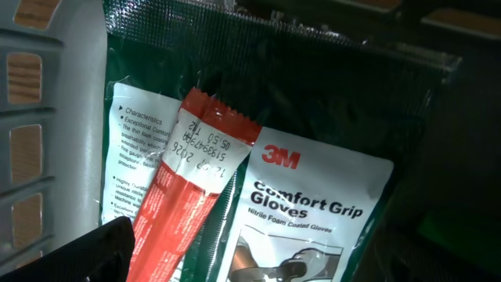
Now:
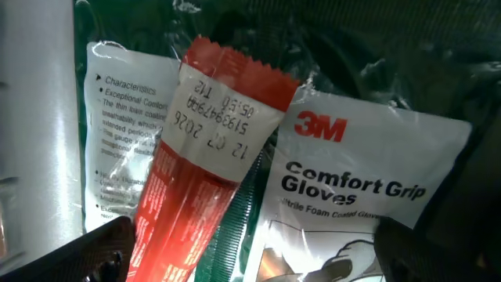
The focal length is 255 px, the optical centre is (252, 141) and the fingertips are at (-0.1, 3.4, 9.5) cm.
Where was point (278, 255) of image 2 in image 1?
[247, 251]
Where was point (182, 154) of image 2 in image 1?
[177, 172]
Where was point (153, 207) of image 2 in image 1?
[152, 208]
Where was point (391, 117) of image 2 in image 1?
[334, 153]
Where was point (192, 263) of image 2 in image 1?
[182, 251]
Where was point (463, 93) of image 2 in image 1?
[386, 140]
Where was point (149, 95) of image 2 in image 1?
[157, 125]
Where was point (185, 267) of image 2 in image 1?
[177, 253]
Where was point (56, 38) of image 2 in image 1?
[92, 76]
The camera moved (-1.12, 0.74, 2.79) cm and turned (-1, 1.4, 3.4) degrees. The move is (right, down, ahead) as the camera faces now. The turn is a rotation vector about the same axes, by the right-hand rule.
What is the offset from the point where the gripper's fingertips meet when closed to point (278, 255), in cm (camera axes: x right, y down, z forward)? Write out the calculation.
In image 1: (247, 251)
Lens distortion: small
Corrected for the turn = (247, 251) rotated by (1, -1.4, -3.4) degrees = (247, 246)
Parallax in x = 247 − 278 = -31 px
Pixels from centre = 247 − 252 = -5 px
Depth = (focal length × move right − pixels from centre × move ahead) ÷ parallax = (255 × (-1.12) − (-5) × 2.79) ÷ (-31) = (-285.6 − (-13.95)) ÷ (-31) = -271.65 ÷ (-31) = 8.8 cm
Right of the camera = (x − centre x) × depth ÷ focal length = (278 − 252) × 8.8 ÷ 255 = 0.9 cm
Down from the camera = (y − centre y) × depth ÷ focal length = (255 − 141) × 8.8 ÷ 255 = 3.9 cm
Offset = (right, down, depth) − fingertips = (0.9, 3.9, 8.8) − (-0.1, 3.4, 9.5) = (1.0, 0.5, -0.7) cm
Between the fingers? yes
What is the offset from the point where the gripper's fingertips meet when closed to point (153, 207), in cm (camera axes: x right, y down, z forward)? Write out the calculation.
In image 1: (152, 208)
Lens distortion: small
Corrected for the turn = (152, 208) rotated by (1, -1.4, -3.4) degrees = (149, 210)
Parallax in x = 149 − 153 = -4 px, too small to triangulate
Depth ≈ 8.6 cm
Right of the camera = (x − centre x) × depth ÷ focal length = (153 − 252) × 8.6 ÷ 255 = -3.3 cm
Down from the camera = (y − centre y) × depth ÷ focal length = (207 − 141) × 8.6 ÷ 255 = 2.2 cm
Offset = (right, down, depth) − fingertips = (-3.3, 2.2, 8.6) − (-0.1, 3.4, 9.5) = (-3.2, -1.2, -0.9) cm
Between the fingers? maybe
